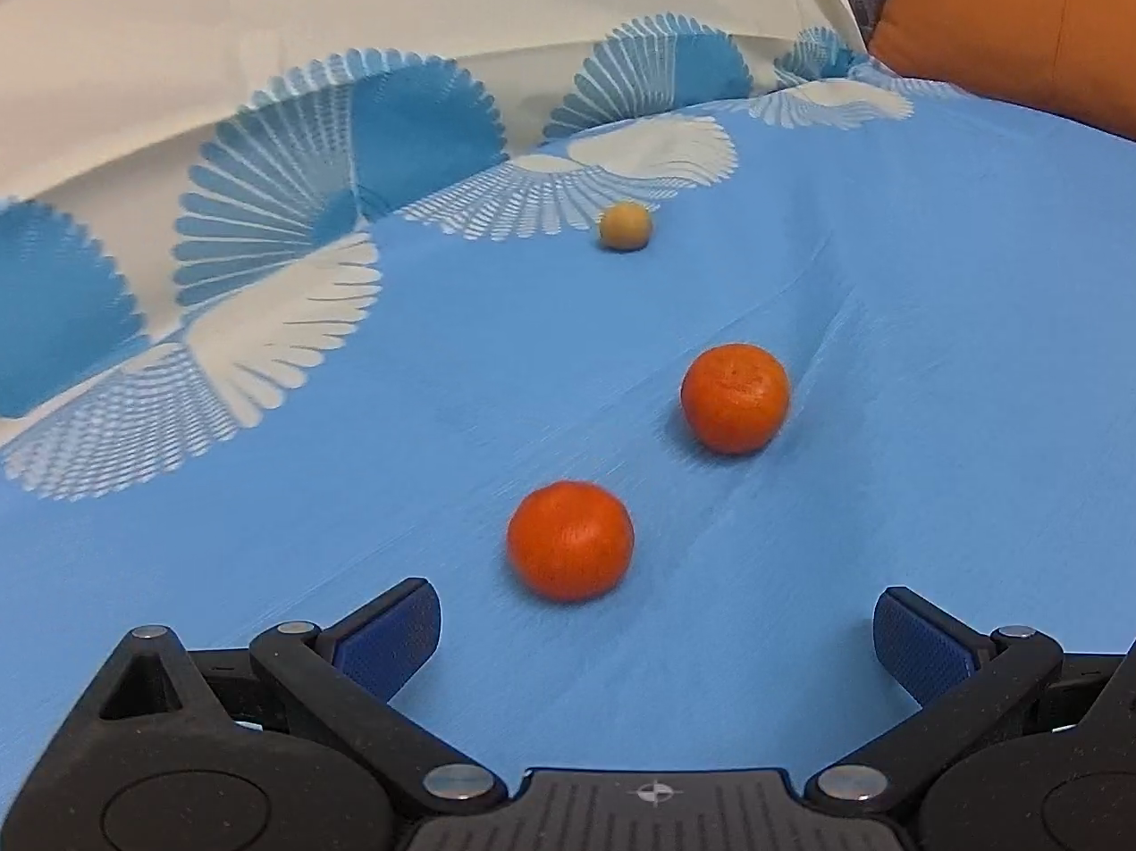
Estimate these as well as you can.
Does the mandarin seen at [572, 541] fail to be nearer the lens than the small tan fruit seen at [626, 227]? no
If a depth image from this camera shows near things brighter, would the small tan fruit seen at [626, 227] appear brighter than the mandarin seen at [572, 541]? no
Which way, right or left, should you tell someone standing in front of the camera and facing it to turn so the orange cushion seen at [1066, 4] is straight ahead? left
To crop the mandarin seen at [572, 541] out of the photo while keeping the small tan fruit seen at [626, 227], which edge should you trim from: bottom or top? bottom
